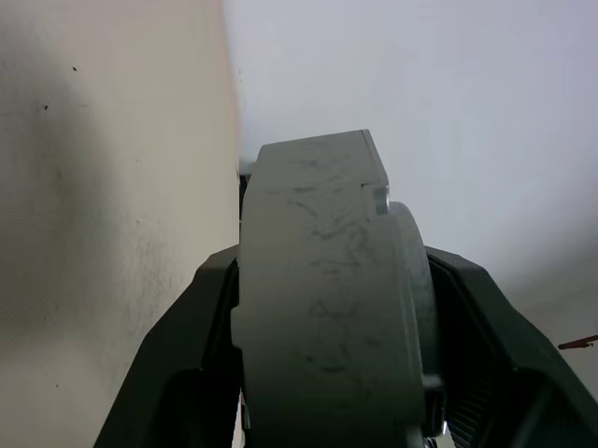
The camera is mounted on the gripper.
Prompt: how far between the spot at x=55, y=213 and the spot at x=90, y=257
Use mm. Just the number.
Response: 24

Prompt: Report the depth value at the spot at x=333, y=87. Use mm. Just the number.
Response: 659

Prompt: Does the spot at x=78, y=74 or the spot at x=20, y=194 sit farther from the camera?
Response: spot at x=78, y=74

